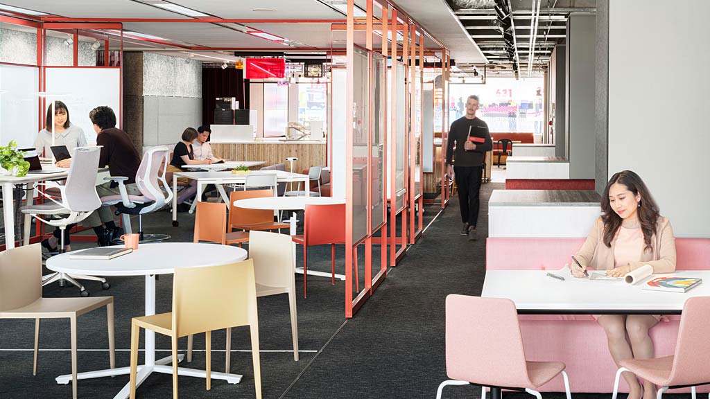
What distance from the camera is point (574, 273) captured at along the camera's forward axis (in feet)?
13.1

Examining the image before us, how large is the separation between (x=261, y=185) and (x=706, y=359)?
7.48m

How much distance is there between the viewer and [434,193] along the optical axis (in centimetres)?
1553

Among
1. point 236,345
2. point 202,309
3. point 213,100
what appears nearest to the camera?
point 202,309

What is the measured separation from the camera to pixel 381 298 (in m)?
7.01

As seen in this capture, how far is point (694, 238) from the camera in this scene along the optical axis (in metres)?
4.84

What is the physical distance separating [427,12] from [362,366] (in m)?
6.39

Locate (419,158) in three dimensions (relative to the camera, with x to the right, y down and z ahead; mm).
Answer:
(842, -533, 10773)

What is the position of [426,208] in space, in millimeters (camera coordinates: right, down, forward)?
(1255, 153, 14484)

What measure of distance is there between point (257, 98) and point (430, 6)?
45.1 ft

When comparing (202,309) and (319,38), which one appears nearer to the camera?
(202,309)

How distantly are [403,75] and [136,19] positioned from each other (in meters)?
3.99

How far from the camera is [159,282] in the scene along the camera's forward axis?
770 centimetres

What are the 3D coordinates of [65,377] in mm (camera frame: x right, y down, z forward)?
(-1614, 992, 4574)

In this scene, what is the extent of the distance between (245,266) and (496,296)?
1233mm

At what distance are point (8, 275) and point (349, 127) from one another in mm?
2590

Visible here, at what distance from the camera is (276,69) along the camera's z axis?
1716cm

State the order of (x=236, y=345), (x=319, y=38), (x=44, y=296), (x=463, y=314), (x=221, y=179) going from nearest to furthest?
1. (x=463, y=314)
2. (x=236, y=345)
3. (x=44, y=296)
4. (x=221, y=179)
5. (x=319, y=38)

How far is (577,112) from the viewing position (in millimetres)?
10781

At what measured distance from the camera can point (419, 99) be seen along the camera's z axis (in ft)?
35.4

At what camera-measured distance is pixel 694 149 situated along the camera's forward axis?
5453 millimetres

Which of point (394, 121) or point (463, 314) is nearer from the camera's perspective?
point (463, 314)

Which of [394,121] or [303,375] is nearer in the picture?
[303,375]
